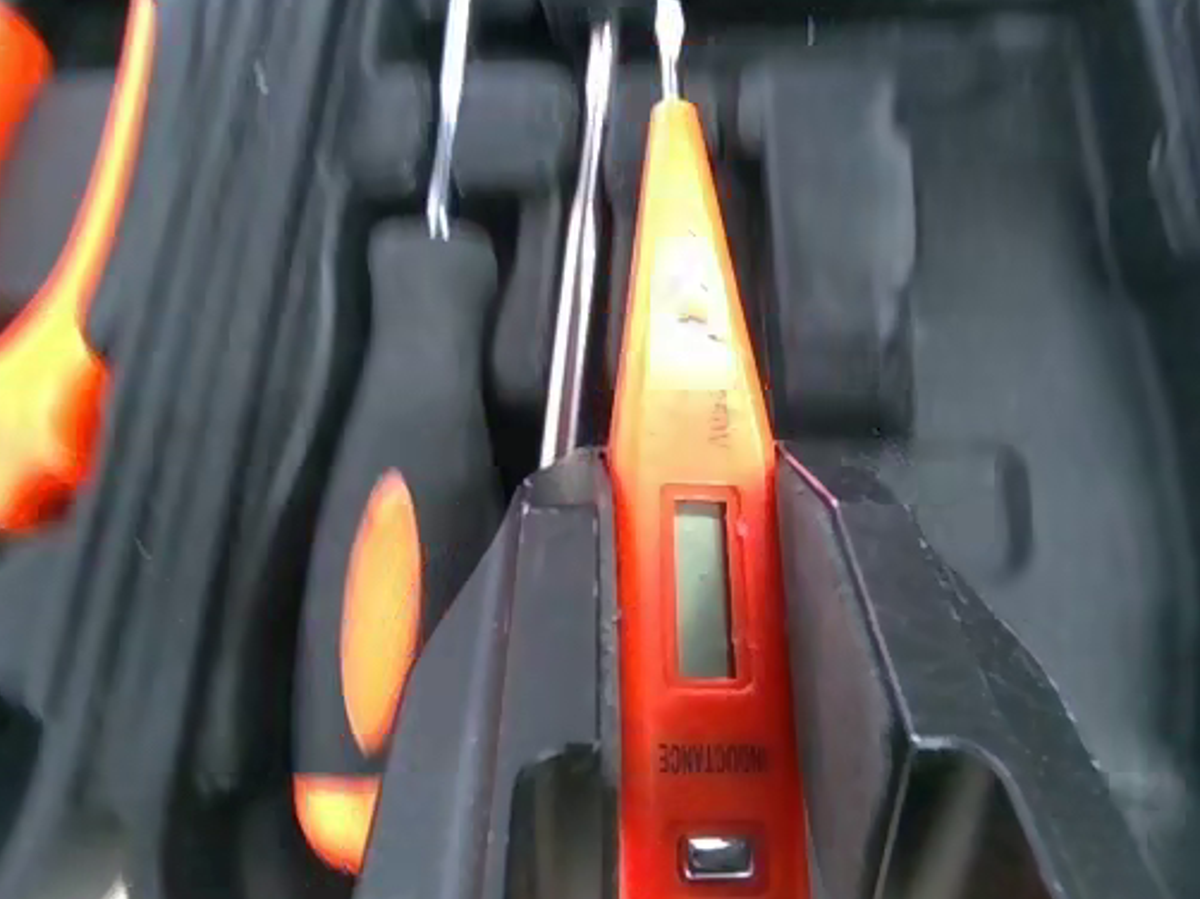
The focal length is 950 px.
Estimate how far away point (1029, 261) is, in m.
0.132
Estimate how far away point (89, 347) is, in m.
0.127
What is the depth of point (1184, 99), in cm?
12.3
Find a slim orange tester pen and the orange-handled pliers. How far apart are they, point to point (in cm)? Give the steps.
Slim orange tester pen: pixel (687, 570), depth ≈ 8.5 cm
Orange-handled pliers: pixel (27, 412), depth ≈ 12.4 cm
Gap across the image ≈ 8.5 cm
Depth gap = 12.4 - 8.5 = 3.9 cm
Total distance = sqrt(gap across the image^2 + depth gap^2) = sqrt(8.5^2 + 3.9^2) = 9.4 cm
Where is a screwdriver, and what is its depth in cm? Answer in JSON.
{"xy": [376, 570], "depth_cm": 11.3}
